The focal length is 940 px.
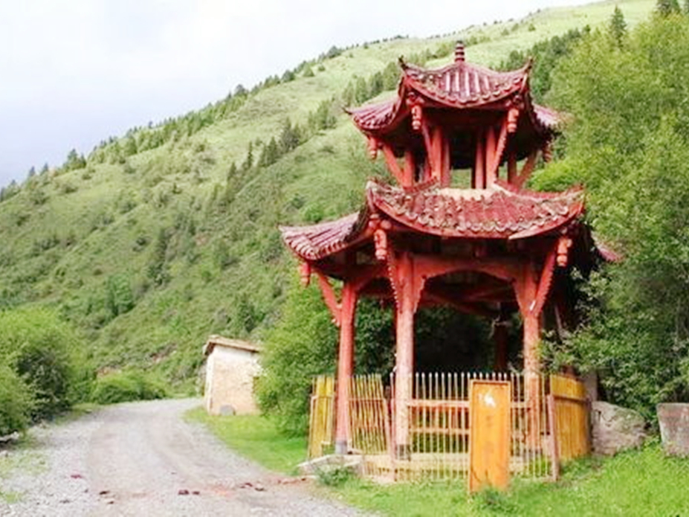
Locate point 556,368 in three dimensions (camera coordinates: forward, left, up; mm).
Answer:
(16773, -3793, -1970)

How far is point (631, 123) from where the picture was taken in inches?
950

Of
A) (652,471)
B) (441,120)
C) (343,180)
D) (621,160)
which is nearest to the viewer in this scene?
(652,471)

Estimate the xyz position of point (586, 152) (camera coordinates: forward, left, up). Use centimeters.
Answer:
(2646, -684, 300)

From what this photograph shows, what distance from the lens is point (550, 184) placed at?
1227 inches

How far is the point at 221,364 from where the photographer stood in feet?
147

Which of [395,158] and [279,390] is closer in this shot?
[395,158]

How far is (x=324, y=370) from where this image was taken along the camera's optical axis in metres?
25.5

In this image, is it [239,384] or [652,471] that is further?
[239,384]

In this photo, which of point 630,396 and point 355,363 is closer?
point 630,396

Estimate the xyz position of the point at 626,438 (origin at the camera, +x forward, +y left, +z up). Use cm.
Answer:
(1636, -493, -314)

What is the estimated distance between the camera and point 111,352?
258 feet

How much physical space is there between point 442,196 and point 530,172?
10.9ft

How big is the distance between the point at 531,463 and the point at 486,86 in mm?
7240

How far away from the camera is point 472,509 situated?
1285 centimetres

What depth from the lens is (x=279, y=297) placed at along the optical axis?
67224mm

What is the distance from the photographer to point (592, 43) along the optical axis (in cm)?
3038

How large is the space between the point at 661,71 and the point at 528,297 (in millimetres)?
10916

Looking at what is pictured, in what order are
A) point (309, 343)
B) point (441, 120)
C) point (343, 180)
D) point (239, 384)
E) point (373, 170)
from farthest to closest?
point (343, 180), point (373, 170), point (239, 384), point (309, 343), point (441, 120)

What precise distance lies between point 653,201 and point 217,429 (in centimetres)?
2218

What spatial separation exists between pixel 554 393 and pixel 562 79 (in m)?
20.3

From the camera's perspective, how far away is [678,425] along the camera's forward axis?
14899 millimetres

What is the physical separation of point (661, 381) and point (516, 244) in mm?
3328
